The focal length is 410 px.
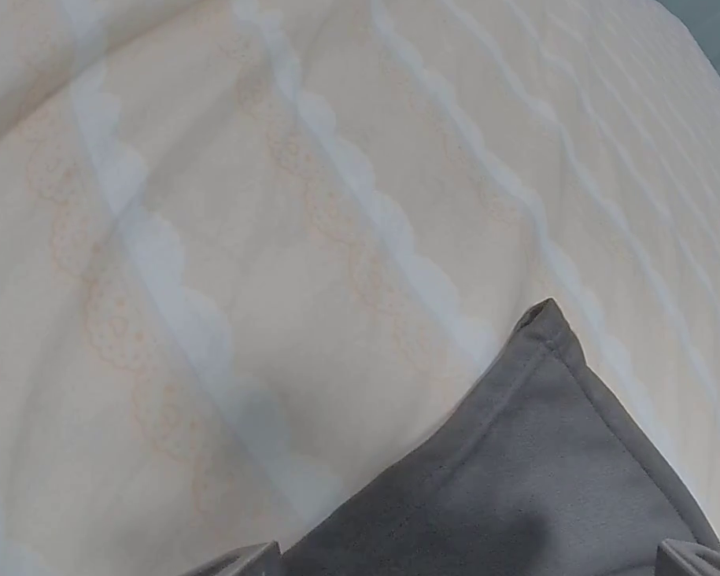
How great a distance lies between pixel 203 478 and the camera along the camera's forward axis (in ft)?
0.34

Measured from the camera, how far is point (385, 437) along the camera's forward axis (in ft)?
0.41

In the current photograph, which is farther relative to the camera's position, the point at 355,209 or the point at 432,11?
the point at 432,11

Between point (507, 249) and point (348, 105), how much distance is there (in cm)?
9.5

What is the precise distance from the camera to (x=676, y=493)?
0.492 feet

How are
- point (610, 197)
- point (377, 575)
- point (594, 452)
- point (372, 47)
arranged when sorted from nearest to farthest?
1. point (377, 575)
2. point (594, 452)
3. point (372, 47)
4. point (610, 197)

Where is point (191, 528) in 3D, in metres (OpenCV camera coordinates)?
(-0.048, 0.061, 0.097)

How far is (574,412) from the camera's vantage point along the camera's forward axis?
147mm

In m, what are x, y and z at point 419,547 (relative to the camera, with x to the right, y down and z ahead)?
(0.015, 0.077, 0.106)

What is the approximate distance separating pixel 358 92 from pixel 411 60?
50 millimetres

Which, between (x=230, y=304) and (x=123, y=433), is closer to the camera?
(x=123, y=433)

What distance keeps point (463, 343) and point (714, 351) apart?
231 millimetres

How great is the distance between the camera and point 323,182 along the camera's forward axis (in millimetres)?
155

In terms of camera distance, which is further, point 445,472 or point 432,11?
point 432,11

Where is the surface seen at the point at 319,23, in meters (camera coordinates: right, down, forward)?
(-0.025, -0.129, 0.189)

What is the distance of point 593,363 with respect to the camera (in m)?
0.17

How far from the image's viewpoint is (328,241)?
0.15m

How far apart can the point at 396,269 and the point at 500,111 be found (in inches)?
5.30

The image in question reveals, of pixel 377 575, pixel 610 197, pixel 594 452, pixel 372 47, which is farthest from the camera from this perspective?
pixel 610 197

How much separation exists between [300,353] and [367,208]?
62 millimetres

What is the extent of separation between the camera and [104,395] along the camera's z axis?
0.340 ft

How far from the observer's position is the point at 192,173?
137mm
